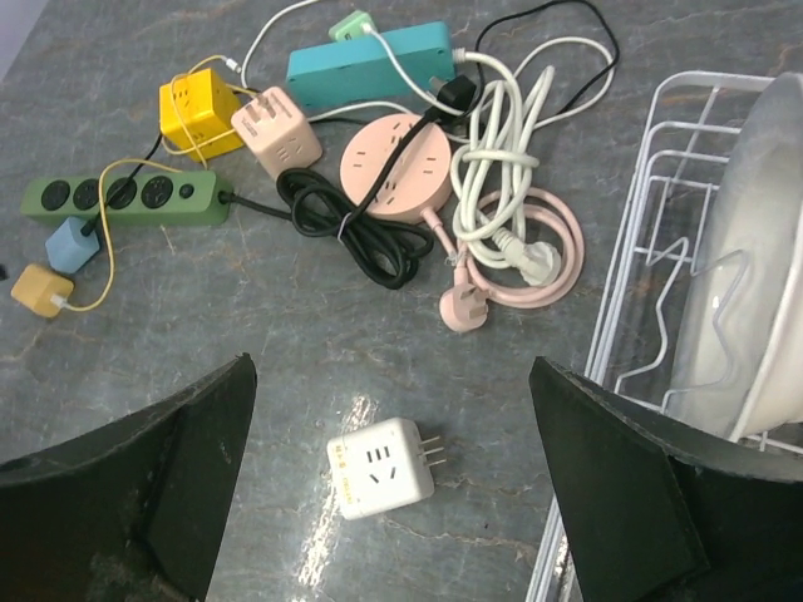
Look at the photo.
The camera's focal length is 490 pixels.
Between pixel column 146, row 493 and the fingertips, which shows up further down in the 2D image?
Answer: pixel column 146, row 493
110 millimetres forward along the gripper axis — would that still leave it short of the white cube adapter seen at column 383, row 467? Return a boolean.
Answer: false
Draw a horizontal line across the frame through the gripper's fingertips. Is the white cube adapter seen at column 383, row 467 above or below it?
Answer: below
